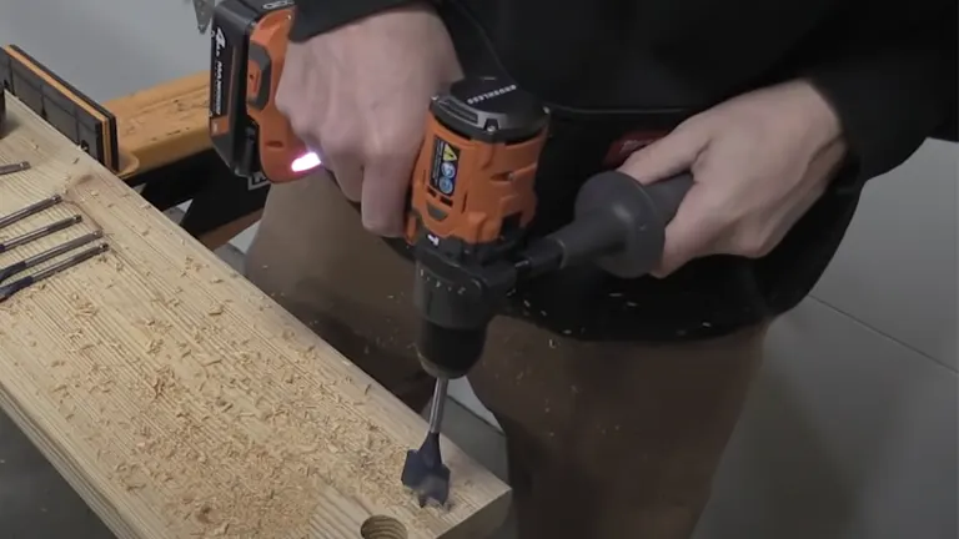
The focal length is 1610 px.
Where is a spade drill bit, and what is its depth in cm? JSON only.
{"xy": [430, 456], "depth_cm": 119.6}
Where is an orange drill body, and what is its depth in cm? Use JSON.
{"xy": [472, 187], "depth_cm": 106.6}
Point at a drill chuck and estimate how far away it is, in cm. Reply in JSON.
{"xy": [450, 349], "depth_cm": 110.6}
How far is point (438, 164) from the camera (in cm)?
108.2
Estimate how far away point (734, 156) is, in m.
1.097
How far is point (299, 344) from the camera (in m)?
1.325
